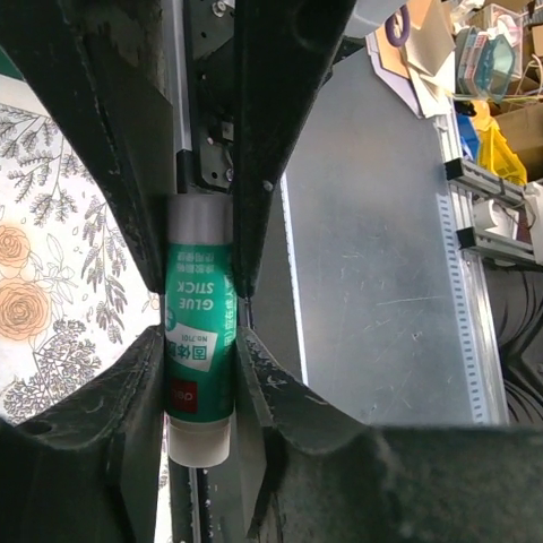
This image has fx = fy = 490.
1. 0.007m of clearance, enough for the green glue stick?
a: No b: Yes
a
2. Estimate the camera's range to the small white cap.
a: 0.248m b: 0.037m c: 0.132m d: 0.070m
c
